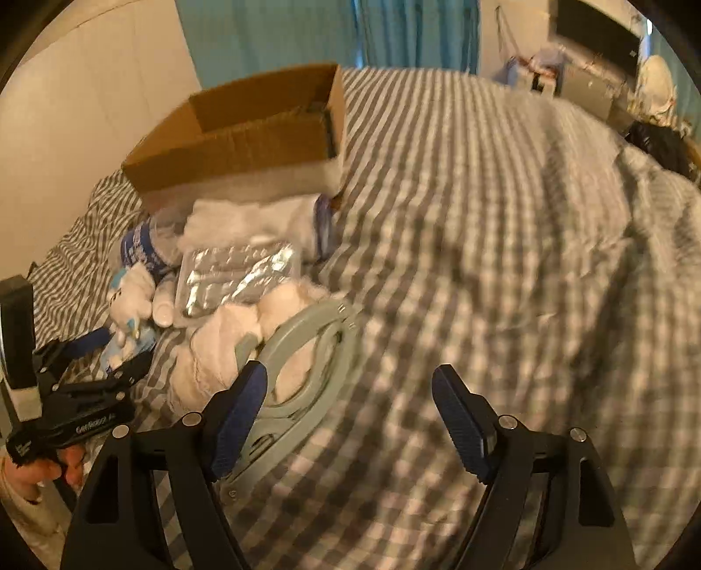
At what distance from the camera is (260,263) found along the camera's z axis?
0.18 meters

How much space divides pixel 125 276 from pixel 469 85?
1.992 feet

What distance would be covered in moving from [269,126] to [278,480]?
0.23m

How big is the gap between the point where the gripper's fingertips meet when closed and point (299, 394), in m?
0.03

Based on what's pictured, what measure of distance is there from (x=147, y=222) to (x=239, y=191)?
0.10 metres

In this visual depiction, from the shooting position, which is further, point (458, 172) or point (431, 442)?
point (458, 172)

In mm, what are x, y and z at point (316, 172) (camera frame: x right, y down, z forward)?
(-29, -103, 211)

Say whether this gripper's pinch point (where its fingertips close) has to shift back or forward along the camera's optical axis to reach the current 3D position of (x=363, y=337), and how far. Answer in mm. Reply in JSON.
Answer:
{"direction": "forward", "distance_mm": 37}

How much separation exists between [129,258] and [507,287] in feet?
1.09

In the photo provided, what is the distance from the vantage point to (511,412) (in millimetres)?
128

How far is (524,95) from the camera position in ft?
1.09

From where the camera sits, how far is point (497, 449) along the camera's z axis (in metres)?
0.06

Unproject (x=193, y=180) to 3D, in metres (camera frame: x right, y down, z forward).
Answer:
(-0.142, -0.102, 0.198)

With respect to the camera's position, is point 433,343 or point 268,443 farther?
point 433,343

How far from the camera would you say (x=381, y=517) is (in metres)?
0.11

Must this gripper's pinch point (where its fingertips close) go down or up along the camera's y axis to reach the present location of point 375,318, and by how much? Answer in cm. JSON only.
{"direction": "up", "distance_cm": 2.1}

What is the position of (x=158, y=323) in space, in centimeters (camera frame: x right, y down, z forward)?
(-14.3, 2.1, 16.3)

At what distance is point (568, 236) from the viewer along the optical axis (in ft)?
0.54

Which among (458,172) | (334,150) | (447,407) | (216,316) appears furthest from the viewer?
(458,172)

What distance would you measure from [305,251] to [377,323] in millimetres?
80

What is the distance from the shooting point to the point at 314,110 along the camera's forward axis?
165 millimetres

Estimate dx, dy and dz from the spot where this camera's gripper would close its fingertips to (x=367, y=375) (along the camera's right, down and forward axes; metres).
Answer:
(0.009, 0.010, 0.022)

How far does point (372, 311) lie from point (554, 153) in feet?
1.01

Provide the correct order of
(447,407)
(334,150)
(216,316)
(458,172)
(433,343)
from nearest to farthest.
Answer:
(447,407) < (216,316) < (433,343) < (334,150) < (458,172)

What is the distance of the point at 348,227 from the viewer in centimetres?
23.5

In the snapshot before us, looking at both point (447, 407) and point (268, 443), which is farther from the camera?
point (268, 443)

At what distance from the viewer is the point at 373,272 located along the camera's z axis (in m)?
0.21
